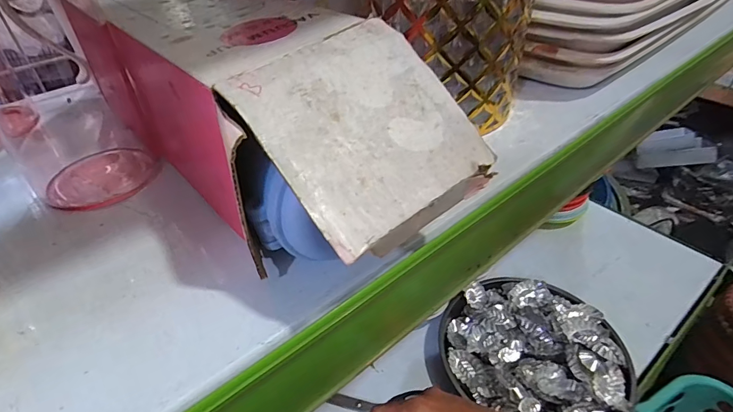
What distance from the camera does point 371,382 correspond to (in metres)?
0.500

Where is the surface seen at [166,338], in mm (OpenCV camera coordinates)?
(-74, 49, 146)

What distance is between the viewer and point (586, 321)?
0.508m

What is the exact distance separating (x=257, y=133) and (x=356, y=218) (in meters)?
0.040

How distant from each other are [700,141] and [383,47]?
208.4 centimetres

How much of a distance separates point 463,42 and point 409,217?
0.400 ft

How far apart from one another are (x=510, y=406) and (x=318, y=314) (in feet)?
1.279

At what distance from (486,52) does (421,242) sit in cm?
11.0

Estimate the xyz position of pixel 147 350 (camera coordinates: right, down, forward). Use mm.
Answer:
(-80, 52, 142)

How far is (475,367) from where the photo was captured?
490 millimetres

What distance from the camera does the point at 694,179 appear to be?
1.653 m

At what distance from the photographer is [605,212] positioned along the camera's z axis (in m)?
0.726

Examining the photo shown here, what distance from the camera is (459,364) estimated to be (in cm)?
49.4

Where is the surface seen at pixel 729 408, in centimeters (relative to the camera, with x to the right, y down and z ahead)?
(49.4, 27.6, 56.6)

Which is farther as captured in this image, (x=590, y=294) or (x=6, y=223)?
(x=590, y=294)

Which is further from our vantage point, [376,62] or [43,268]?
[43,268]

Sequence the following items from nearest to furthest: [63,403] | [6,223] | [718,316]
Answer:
[63,403] < [6,223] < [718,316]

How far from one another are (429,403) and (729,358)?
0.503 meters

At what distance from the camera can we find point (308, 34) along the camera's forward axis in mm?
158

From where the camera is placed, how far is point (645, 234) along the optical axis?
688mm

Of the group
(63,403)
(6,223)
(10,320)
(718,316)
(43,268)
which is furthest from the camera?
(718,316)

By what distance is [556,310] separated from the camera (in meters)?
0.528
